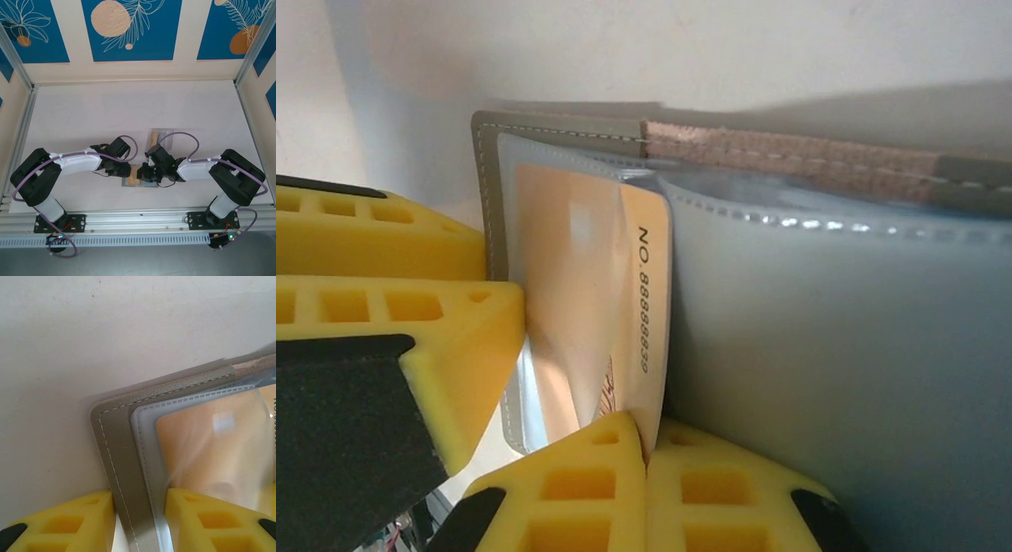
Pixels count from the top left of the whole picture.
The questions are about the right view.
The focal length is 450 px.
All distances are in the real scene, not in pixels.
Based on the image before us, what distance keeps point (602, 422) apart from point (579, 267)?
0.104 feet

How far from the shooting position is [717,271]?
67 millimetres

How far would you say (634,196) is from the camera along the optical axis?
7.4cm

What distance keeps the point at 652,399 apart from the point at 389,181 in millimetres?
151

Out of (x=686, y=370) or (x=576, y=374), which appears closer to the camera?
(x=686, y=370)

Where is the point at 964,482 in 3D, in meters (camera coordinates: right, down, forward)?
(0.040, 0.026, 0.056)

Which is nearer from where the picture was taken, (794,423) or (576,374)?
(794,423)

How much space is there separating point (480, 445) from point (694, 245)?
0.159 m

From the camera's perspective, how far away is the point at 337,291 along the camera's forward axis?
0.081 metres

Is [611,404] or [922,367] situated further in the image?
[611,404]

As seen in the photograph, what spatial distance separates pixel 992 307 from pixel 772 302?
0.025 m

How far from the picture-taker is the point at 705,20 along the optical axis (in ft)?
0.216

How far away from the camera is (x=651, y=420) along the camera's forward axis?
0.262ft

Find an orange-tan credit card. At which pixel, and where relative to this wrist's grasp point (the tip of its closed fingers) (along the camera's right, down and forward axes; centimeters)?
[644, 299], offset (-0.1, -3.0, -1.7)

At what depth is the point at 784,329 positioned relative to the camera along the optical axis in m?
0.065

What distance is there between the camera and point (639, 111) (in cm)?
7.9

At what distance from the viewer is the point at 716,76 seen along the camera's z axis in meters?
0.067

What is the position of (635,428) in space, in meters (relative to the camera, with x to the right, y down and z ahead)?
(-0.001, 0.028, 0.082)
